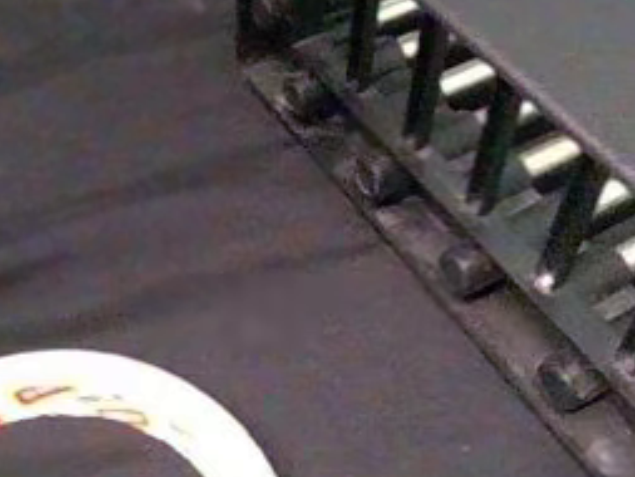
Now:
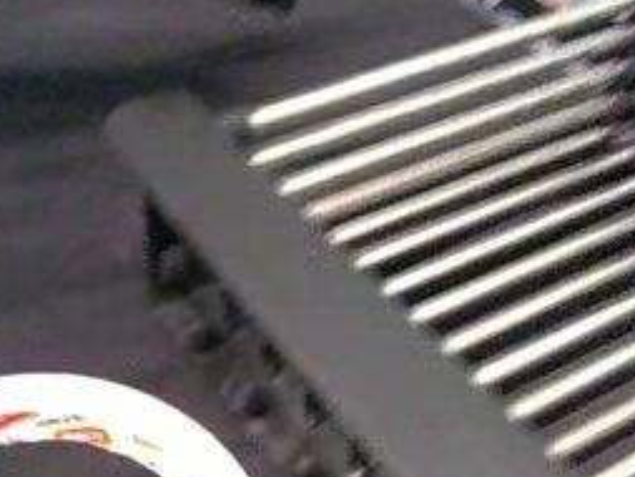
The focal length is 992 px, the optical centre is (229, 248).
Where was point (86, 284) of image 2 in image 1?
[147, 43]
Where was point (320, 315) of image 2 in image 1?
[564, 26]
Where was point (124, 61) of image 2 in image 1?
out of view
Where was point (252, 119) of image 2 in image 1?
out of view
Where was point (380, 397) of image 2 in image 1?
out of view
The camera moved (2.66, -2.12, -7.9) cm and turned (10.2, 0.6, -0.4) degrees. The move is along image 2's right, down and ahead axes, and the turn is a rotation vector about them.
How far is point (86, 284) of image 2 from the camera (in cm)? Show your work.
Match in image 1: (147, 43)
Lens distortion: small
Corrected for the turn = (147, 43) rotated by (-10.2, -0.6, 0.4) degrees = (139, 222)
Shift in y = 222 - 284 = -62 px
Pixels from centre = 222 - 248 = -26 px
Depth = (focal length * move down - pixels from centre * move ahead) / shift = (992 * (-2.12) - (-26) * (-7.9)) / (-62) = (-2103.04 - 205.4) / (-62) = -2308.44 / (-62) = 37.2 cm
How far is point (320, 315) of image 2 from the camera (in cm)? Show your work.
Match in image 1: (564, 26)
Lens distortion: small
Corrected for the turn = (564, 26) rotated by (-10.2, -0.6, 0.4) degrees = (546, 209)
Shift in x = 546 - 320 = 226 px
Pixels from centre = 546 - 229 = 317 px
Depth = (focal length * move right - pixels from centre * move ahead) / shift = (992 * 2.66 - 317 * (-7.9)) / 226 = (2638.72 - (-2504.3)) / 226 = 5143.02 / 226 = 22.8 cm
